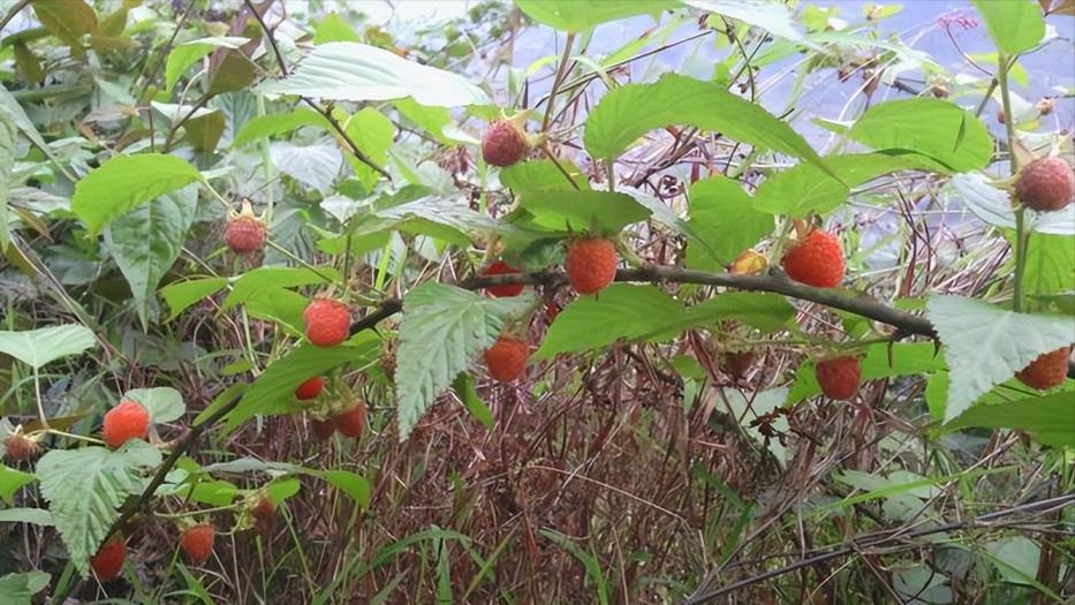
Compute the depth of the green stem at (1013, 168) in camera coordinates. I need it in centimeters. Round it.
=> Depth: 38 cm.
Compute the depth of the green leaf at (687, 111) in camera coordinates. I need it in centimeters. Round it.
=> Depth: 37 cm.
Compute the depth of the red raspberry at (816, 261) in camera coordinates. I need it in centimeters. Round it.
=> Depth: 41 cm.
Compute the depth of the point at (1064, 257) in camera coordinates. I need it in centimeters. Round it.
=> Depth: 41 cm.
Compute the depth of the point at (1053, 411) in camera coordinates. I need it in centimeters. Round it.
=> Depth: 39 cm.
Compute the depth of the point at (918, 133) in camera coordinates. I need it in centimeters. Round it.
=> Depth: 42 cm.
